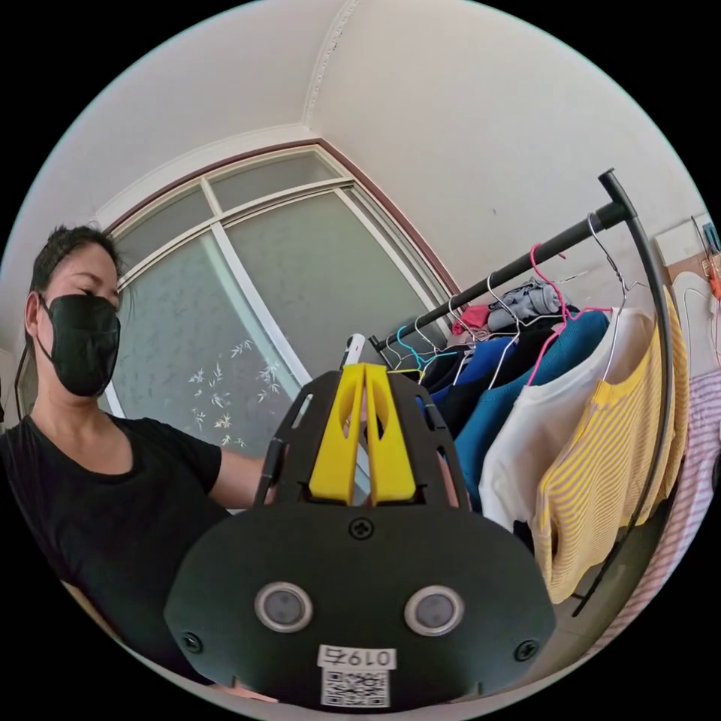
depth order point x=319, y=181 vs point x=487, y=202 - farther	point x=319, y=181
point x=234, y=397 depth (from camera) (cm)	86.5
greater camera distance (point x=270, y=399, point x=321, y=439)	point x=270, y=399
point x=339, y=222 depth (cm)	122.5
